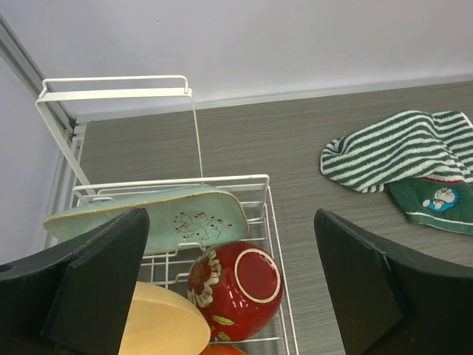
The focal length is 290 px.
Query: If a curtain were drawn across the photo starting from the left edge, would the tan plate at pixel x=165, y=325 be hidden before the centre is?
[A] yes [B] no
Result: A
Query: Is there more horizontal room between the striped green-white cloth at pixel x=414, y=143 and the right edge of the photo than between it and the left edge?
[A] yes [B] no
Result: B
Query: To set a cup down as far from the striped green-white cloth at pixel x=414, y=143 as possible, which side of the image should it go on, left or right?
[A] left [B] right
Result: A
